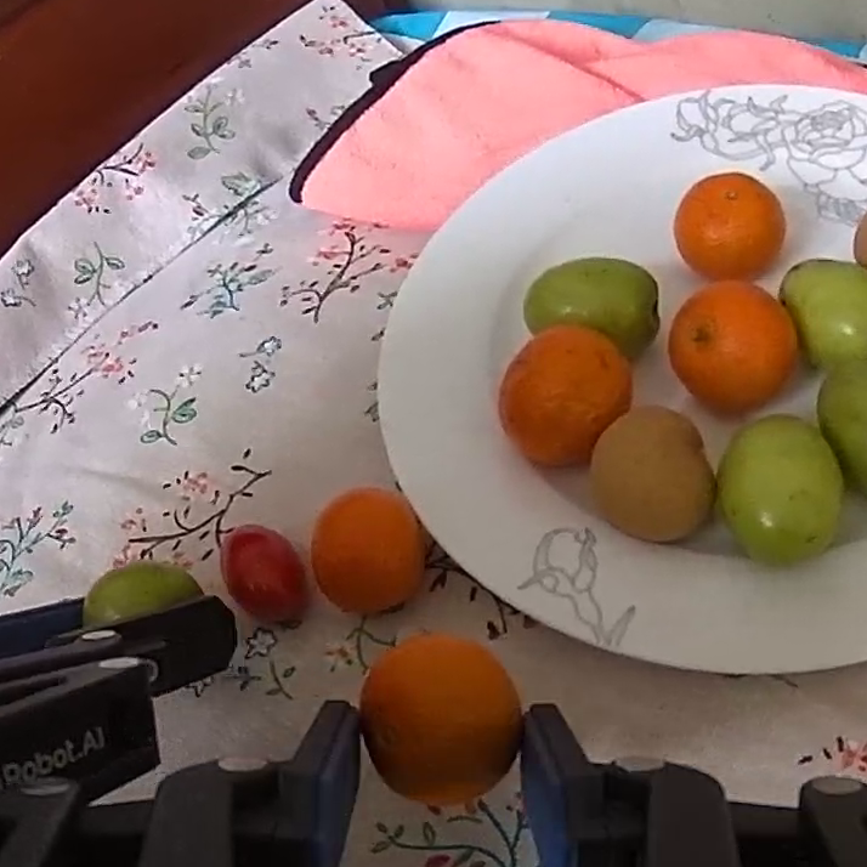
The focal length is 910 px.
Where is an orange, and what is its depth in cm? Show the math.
Location: (436, 701)
Edge pixels: (440, 634), (440, 804)
Apparent size = 804 - 634 = 170 px
Actual size ≈ 2.7 cm
Distance from the camera = focal length * actual size / apparent size = 910 * 2.7 / 170 = 14.5 cm
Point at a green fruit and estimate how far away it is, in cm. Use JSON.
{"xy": [781, 487], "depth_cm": 17.6}
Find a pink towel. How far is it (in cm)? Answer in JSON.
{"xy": [491, 92], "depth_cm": 31.4}
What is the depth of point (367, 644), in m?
0.222
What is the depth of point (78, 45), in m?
0.355
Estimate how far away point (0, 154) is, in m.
0.351
